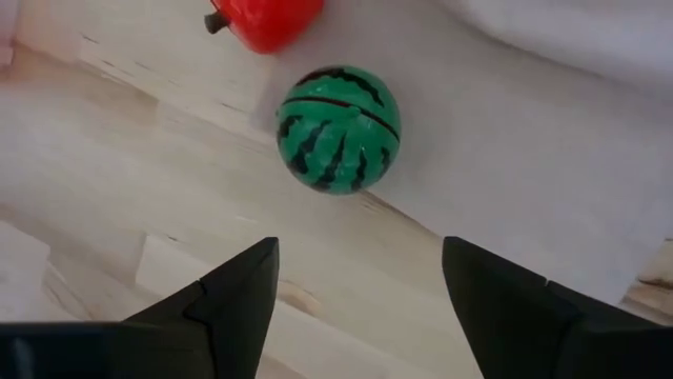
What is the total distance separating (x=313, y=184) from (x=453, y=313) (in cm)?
12.0

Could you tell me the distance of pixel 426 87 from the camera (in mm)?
190

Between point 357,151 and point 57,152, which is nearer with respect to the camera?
point 357,151

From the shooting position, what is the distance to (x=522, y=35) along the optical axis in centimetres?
16.6

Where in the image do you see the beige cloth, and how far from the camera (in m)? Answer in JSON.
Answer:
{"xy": [547, 158], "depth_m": 0.180}

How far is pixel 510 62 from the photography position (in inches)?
6.92

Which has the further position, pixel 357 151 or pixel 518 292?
pixel 357 151

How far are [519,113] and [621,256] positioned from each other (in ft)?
0.30

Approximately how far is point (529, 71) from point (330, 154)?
115 millimetres

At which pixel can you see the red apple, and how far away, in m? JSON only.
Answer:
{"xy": [268, 20], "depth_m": 0.164}

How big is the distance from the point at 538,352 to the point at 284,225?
174 mm

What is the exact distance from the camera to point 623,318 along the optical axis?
0.200ft

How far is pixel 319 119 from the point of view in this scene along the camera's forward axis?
0.15 metres

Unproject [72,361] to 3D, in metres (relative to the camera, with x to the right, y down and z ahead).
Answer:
(-0.027, 0.018, 0.035)

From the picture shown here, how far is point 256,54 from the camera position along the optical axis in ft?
0.71

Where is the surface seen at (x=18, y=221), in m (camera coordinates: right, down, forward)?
(-0.259, 0.023, 0.275)

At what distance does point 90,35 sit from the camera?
0.24 meters

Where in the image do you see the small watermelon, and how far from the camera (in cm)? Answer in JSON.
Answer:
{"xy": [339, 130], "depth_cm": 14.7}

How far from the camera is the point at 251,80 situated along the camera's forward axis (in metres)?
0.22

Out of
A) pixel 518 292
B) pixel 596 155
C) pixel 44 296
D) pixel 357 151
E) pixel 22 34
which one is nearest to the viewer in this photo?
pixel 518 292
